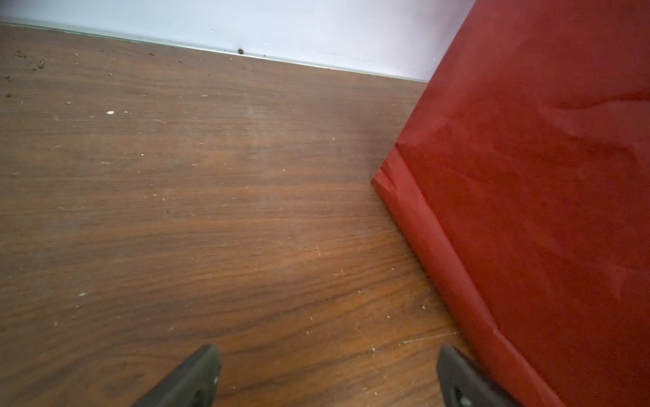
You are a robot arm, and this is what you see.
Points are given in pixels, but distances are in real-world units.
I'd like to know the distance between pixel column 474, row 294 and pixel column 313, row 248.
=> 5.2 in
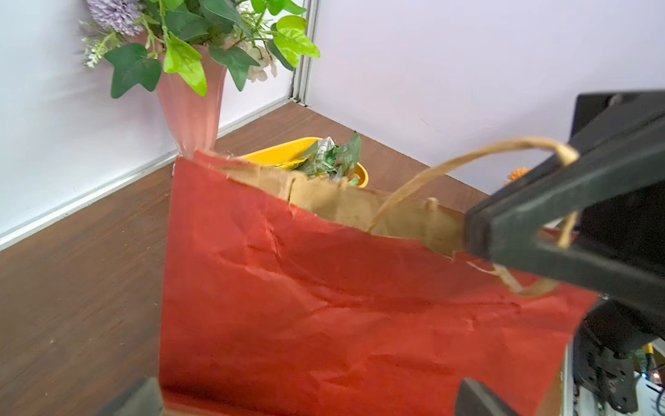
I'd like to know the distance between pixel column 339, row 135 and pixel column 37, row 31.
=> 21.2 in
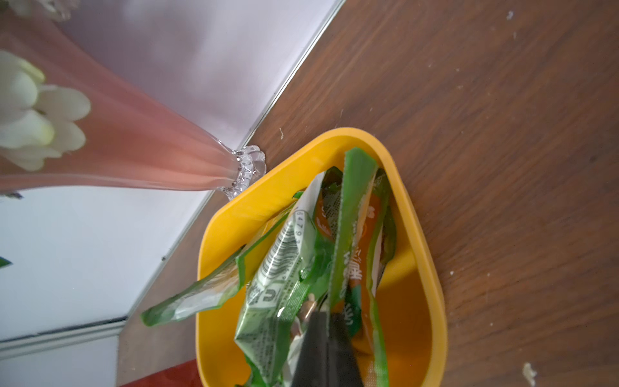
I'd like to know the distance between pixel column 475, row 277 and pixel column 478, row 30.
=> 7.0 in
